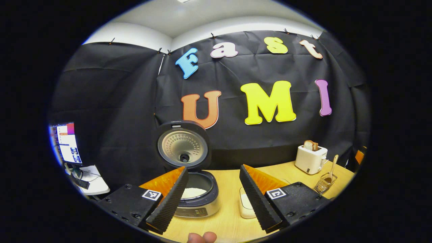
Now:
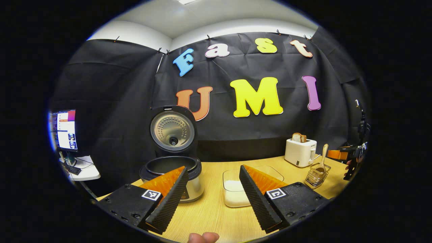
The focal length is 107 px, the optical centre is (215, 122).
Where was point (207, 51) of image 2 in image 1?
[212, 51]
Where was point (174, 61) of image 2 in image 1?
[177, 62]
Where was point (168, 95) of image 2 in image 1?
[173, 99]
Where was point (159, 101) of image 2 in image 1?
[163, 107]
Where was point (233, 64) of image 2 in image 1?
[242, 66]
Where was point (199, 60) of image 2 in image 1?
[204, 61]
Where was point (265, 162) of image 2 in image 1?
[275, 169]
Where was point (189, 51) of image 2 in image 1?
[192, 50]
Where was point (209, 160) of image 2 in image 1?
[220, 168]
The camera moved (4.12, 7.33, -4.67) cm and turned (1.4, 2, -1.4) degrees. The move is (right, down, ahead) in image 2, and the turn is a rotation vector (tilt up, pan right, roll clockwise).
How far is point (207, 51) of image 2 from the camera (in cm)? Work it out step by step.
Match in image 1: (212, 51)
Lens distortion: too large to triangulate
Estimated depth ≈ 78.4 cm
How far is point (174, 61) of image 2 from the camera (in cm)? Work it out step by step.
Match in image 1: (177, 62)
Lens distortion: too large to triangulate
Estimated depth ≈ 91.0 cm
